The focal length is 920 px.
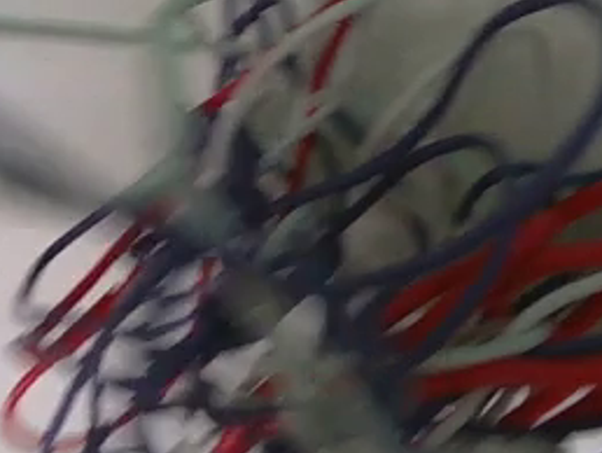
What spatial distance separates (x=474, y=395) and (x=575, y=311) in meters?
0.017

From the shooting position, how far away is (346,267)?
0.149 metres

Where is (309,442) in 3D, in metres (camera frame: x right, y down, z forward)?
(0.001, 0.029, 0.129)

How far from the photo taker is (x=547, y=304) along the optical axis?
11.6 cm

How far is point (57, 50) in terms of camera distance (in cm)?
17.5

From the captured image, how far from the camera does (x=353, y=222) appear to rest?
14.7 cm

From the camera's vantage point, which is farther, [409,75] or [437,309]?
[409,75]

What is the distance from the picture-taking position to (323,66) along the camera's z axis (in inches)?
5.70

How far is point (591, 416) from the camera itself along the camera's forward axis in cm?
12.4

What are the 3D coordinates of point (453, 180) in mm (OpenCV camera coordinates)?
(23, -7, 140)

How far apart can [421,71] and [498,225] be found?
33 mm

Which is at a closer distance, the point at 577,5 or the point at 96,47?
the point at 577,5

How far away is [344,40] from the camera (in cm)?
14.5

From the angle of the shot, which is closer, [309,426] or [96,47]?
[309,426]

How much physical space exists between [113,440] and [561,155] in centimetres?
10.0

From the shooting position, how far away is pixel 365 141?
14.5 centimetres

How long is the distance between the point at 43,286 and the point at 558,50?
0.109 metres

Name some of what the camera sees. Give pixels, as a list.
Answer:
- cables [367,323]
